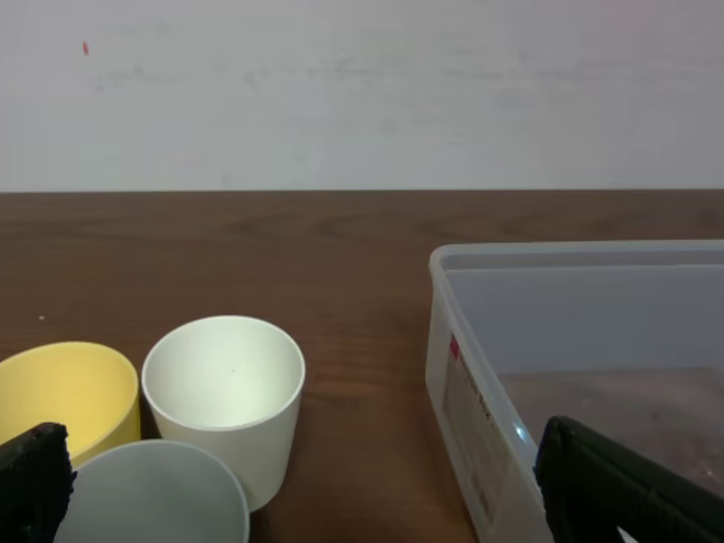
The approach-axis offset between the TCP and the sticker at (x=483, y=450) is 9.4 cm.
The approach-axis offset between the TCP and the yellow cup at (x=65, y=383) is 13.0 cm.
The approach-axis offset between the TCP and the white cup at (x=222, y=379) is 15.2 cm.
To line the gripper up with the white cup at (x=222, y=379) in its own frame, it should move 4.1 cm to the left and 10.4 cm down.
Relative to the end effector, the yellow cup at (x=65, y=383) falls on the left.
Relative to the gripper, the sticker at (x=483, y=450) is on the right.
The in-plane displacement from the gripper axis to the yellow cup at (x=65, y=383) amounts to 11.8 cm to the left and 9.0 cm down.
